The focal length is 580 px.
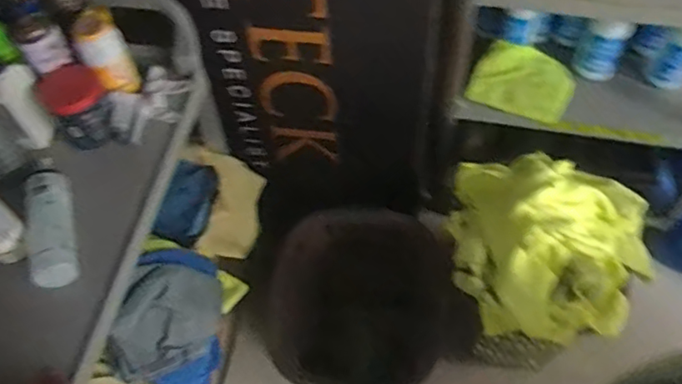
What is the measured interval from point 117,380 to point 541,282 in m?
0.815

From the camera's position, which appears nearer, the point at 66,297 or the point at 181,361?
the point at 66,297

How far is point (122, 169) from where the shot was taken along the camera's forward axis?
0.903m

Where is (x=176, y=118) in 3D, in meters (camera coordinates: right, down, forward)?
(-0.284, -0.127, 1.006)

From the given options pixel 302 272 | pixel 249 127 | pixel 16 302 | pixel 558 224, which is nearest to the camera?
pixel 16 302

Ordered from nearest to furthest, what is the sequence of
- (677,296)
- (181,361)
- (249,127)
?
(181,361) → (249,127) → (677,296)

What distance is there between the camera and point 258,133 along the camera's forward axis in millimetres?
1335

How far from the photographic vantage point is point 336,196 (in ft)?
4.757

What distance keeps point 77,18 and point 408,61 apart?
619mm

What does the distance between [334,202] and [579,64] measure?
0.690 metres

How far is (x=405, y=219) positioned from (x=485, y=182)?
0.788 ft

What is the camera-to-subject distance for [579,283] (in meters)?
1.119

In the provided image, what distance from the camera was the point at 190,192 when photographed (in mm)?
1143

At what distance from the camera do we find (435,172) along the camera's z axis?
1736mm

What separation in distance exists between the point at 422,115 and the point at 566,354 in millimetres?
1037

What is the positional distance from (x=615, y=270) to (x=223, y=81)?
918 mm

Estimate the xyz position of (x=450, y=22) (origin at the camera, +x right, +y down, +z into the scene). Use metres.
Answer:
(0.221, -0.341, 1.177)

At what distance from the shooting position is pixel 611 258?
123.3 centimetres

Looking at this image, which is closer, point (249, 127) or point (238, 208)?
point (238, 208)

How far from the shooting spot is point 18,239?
0.823m

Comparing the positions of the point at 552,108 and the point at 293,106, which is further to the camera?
the point at 552,108

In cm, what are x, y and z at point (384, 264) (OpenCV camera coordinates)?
(11.0, 18.1, 146.4)

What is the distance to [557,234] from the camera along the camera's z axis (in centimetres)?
115.3
